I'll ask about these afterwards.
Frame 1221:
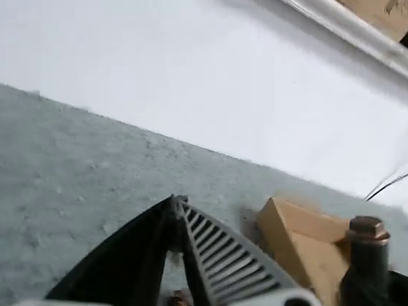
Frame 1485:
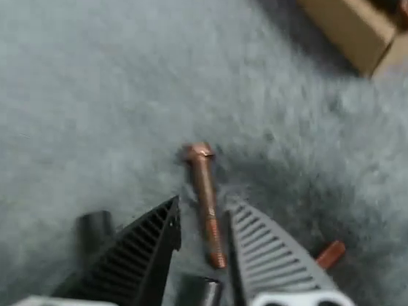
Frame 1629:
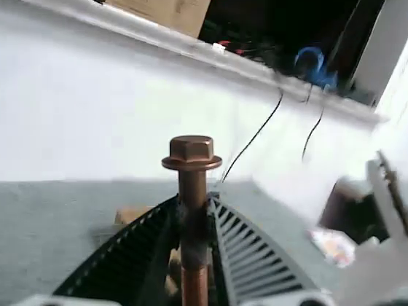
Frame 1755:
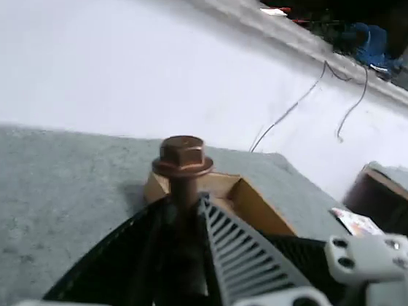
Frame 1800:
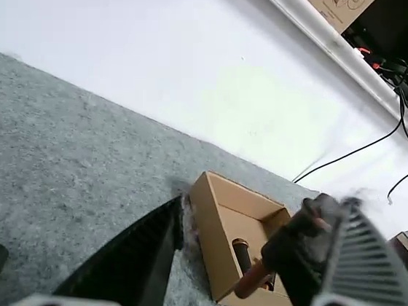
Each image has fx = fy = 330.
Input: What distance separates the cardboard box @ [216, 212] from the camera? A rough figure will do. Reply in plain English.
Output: The cardboard box @ [216, 212] appears at a camera distance of 35cm.
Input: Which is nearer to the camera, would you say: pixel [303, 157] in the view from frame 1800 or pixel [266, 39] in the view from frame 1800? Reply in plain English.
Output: Between pixel [303, 157] in the view from frame 1800 and pixel [266, 39] in the view from frame 1800, the one more in the foreground is pixel [266, 39] in the view from frame 1800.
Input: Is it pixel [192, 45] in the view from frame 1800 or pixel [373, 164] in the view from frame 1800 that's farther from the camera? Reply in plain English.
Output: Between pixel [192, 45] in the view from frame 1800 and pixel [373, 164] in the view from frame 1800, the object deeper in the scene is pixel [373, 164] in the view from frame 1800.
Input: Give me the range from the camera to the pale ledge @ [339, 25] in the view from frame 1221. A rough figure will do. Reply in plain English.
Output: From the look of it, the pale ledge @ [339, 25] in the view from frame 1221 is 47cm from the camera.
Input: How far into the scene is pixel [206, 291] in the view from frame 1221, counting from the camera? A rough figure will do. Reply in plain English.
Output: Pixel [206, 291] in the view from frame 1221 lies at roughly 9cm from the camera.
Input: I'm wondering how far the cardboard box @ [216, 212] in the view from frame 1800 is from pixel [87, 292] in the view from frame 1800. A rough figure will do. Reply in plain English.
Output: Going straight from pixel [87, 292] in the view from frame 1800 to the cardboard box @ [216, 212] in the view from frame 1800 covers 27cm.
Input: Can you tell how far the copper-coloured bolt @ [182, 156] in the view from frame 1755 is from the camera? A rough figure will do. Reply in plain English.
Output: The camera's distance to the copper-coloured bolt @ [182, 156] in the view from frame 1755 comes out to 11cm.
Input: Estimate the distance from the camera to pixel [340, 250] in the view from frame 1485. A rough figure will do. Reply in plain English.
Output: The camera's distance to pixel [340, 250] in the view from frame 1485 comes out to 18cm.
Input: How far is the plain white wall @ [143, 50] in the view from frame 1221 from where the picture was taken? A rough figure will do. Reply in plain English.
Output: The plain white wall @ [143, 50] in the view from frame 1221 is at a depth of 42cm.
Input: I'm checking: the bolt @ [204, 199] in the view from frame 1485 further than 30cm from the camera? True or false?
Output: False
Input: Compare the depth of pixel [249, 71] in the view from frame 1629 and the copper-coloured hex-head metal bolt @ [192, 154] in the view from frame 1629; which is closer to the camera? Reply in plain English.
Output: Comparing pixel [249, 71] in the view from frame 1629 with the copper-coloured hex-head metal bolt @ [192, 154] in the view from frame 1629, the nearer to the camera is the copper-coloured hex-head metal bolt @ [192, 154] in the view from frame 1629.
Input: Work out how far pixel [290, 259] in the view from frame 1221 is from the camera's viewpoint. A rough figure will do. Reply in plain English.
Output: The depth of pixel [290, 259] in the view from frame 1221 is 34cm.
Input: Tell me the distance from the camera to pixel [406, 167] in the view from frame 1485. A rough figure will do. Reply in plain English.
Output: In camera coordinates, pixel [406, 167] in the view from frame 1485 has a depth of 21cm.
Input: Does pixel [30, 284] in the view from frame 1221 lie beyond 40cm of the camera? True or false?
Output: False
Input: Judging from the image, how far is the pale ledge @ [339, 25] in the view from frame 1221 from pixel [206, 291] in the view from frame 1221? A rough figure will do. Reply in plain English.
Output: A straight line from the pale ledge @ [339, 25] in the view from frame 1221 to pixel [206, 291] in the view from frame 1221 would be 47cm long.
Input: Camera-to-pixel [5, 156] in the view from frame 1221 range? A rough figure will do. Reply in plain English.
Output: Pixel [5, 156] in the view from frame 1221 appears at a camera distance of 30cm.
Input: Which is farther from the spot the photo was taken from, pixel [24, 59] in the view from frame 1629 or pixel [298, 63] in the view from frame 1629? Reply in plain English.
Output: Of the two, pixel [24, 59] in the view from frame 1629 and pixel [298, 63] in the view from frame 1629, the farther is pixel [298, 63] in the view from frame 1629.
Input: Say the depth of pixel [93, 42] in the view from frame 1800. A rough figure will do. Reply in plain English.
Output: From the look of it, pixel [93, 42] in the view from frame 1800 is 42cm from the camera.
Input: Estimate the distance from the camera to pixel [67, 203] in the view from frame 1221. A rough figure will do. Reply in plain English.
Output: The photo places pixel [67, 203] in the view from frame 1221 at a depth of 29cm.
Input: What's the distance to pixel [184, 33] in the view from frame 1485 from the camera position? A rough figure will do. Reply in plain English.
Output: In camera coordinates, pixel [184, 33] in the view from frame 1485 has a depth of 28cm.
